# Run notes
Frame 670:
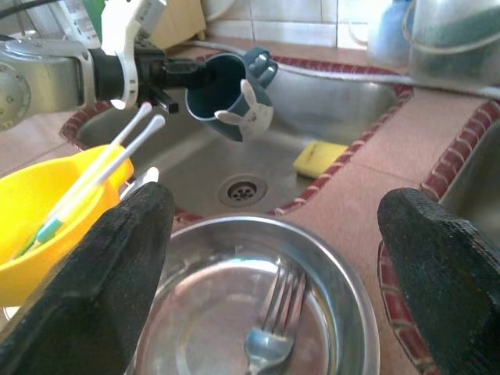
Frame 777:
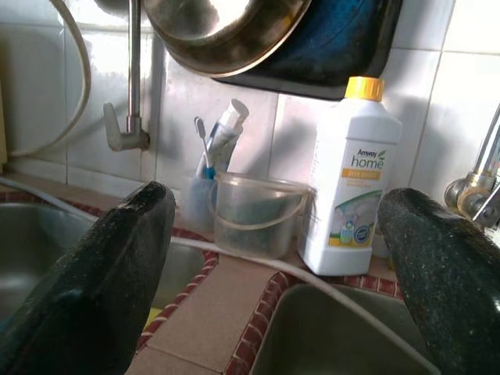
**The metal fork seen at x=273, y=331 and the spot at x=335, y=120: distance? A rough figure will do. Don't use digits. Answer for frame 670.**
thirty-nine centimetres

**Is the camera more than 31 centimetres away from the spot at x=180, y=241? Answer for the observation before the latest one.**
no

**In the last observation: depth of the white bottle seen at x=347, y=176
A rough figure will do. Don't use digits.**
thirty-three centimetres

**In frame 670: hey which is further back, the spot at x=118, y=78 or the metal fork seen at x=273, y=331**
the spot at x=118, y=78

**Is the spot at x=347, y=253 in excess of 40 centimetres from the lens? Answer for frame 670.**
no

